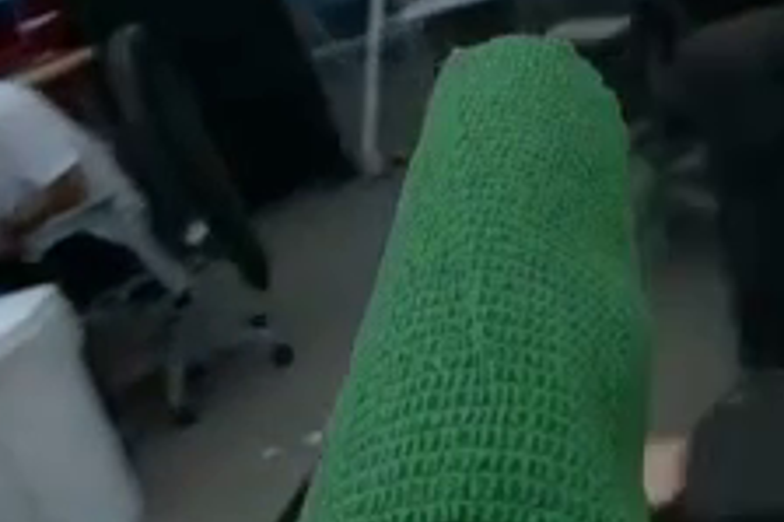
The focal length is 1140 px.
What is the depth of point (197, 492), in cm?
292.3
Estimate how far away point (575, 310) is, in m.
0.122
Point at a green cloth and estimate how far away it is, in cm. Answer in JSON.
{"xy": [488, 425], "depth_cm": 10.6}
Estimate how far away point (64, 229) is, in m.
3.091
